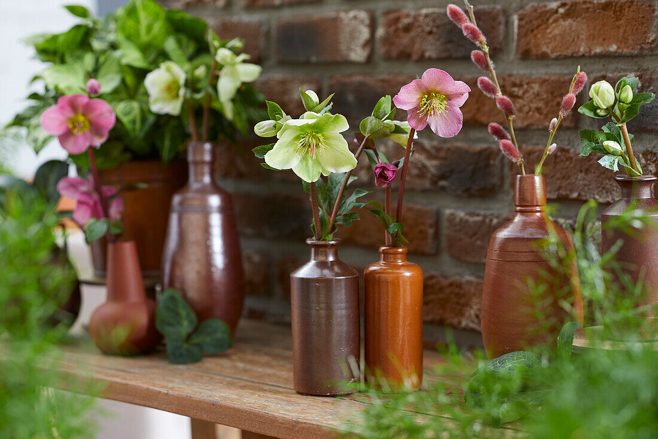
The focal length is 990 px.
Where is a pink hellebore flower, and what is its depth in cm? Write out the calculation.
Position in the image: (433, 102)
Edges: (399, 91), (460, 111)
Size in pixels = √((460 − 399)² + (111 − 91)²) = 64 px
True size ≈ 5.4 cm
Distance from the camera = focal length × true size / size in pixels = 990 × 5.4 / 64 = 83.5 cm
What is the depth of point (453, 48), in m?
0.98
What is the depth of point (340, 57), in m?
1.06
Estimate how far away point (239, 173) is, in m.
1.18
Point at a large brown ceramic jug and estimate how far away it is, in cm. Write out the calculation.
Position in the image: (204, 243)
Edges: (193, 142), (231, 333)
Size in pixels = √((231 − 193)² + (333 − 142)²) = 195 px
True size ≈ 19.9 cm
Distance from the camera = focal length × true size / size in pixels = 990 × 19.9 / 195 = 101.0 cm
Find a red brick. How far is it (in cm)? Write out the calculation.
Position in the image: (433, 33)
Edges: (377, 38), (500, 27)
Size in pixels = √((500 − 377)² + (38 − 27)²) = 123 px
True size ≈ 12.6 cm
Distance from the camera = focal length × true size / size in pixels = 990 × 12.6 / 123 = 101.4 cm
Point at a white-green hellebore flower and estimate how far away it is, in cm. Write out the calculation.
Position in the image: (313, 146)
Edges: (265, 154), (347, 142)
Size in pixels = √((347 − 265)² + (154 − 142)²) = 83 px
True size ≈ 7.0 cm
Distance from the camera = focal length × true size / size in pixels = 990 × 7.0 / 83 = 83.5 cm
